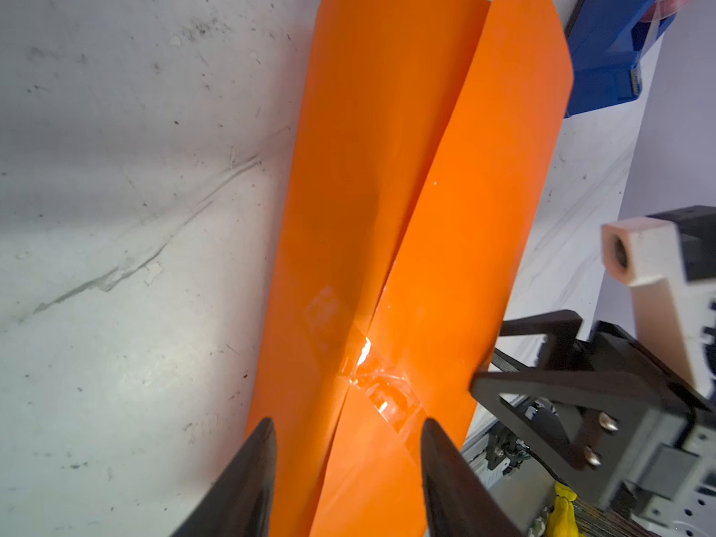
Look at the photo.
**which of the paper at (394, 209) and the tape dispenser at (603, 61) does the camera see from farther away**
the tape dispenser

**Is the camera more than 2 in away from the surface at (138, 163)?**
yes

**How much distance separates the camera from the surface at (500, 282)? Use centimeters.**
18.0 cm

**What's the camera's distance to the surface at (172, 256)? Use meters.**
0.148 m

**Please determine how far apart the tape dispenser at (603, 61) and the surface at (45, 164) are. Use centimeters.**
39.8 cm

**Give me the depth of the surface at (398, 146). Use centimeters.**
11.4 cm

